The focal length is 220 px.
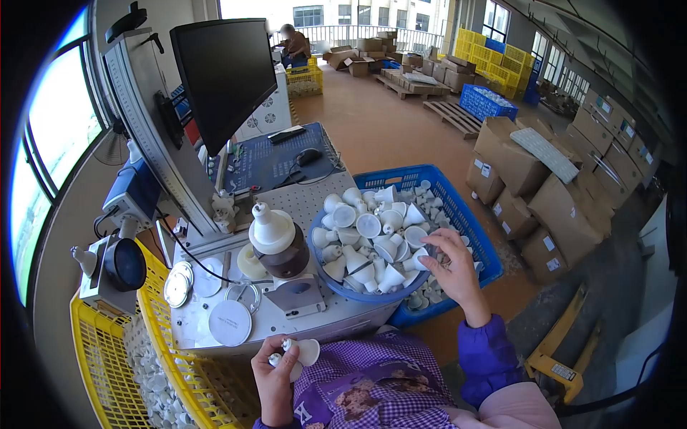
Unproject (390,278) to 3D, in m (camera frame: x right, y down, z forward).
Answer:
(0.075, 0.108, 0.385)

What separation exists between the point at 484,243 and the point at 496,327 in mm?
567

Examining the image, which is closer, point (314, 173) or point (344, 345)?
point (344, 345)

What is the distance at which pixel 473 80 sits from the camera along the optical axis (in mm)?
4203

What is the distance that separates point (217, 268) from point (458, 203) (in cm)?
95.0

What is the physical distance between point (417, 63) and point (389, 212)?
7.199 m

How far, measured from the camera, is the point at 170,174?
0.349m

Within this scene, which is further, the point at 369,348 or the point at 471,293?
the point at 369,348

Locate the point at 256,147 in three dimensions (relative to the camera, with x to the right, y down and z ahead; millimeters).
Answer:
(-424, -329, 910)

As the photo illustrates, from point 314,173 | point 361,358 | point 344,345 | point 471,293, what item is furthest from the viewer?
point 314,173

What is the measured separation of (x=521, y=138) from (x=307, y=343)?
181.7 centimetres

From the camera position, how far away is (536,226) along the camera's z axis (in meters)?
1.218

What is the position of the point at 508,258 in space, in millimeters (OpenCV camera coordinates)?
(1359, 335, 1490)

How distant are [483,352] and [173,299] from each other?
760 millimetres

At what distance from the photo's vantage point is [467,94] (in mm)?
3103

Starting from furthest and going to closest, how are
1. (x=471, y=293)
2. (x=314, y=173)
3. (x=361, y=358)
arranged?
(x=314, y=173)
(x=361, y=358)
(x=471, y=293)

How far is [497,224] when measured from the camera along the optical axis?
1.663 metres

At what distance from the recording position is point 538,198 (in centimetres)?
115.1

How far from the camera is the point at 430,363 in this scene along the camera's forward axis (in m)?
0.492

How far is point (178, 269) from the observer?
50.9 centimetres

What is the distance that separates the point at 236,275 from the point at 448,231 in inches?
20.34

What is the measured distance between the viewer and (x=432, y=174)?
1002 mm

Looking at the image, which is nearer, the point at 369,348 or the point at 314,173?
the point at 369,348
